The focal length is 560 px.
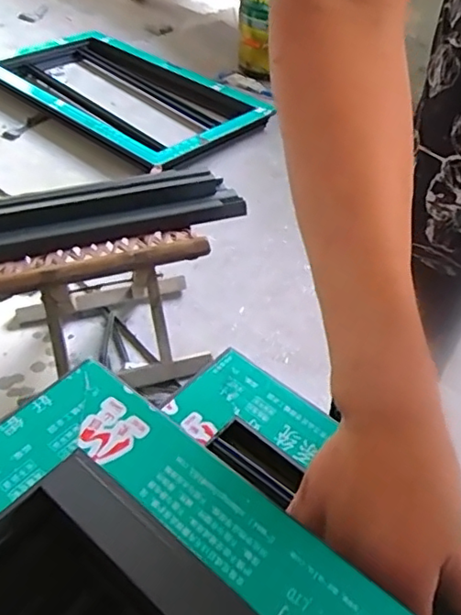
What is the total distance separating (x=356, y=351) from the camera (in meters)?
0.293

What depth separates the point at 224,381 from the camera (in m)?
0.410

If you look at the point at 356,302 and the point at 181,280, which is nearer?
the point at 356,302

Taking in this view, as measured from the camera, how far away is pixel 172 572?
647 mm

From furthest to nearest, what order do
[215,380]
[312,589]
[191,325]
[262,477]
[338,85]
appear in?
[191,325] > [215,380] > [262,477] > [338,85] > [312,589]

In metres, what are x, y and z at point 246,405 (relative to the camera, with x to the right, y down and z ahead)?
(0.012, 0.067, 0.394)

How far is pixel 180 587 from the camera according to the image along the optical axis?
0.643 meters

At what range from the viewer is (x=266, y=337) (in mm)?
1066

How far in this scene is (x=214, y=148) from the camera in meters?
1.507

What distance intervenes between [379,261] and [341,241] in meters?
0.023

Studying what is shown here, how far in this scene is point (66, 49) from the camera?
80.29 inches

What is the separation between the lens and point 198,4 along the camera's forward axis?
8.283ft

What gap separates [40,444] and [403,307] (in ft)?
0.648

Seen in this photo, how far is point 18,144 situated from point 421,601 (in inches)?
61.90

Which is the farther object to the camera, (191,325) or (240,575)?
(191,325)

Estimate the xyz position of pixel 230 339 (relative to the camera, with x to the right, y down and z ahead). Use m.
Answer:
(0.001, 0.059, 1.072)

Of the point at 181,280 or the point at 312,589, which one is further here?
the point at 181,280

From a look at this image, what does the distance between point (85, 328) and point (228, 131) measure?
75.0cm

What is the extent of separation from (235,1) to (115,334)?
84.43 inches

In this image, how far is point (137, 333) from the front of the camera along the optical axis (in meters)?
1.070

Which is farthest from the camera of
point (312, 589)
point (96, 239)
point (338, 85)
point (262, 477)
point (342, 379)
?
point (96, 239)

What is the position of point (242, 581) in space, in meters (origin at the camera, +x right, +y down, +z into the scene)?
(0.005, 0.117, 0.252)

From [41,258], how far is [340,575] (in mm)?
674
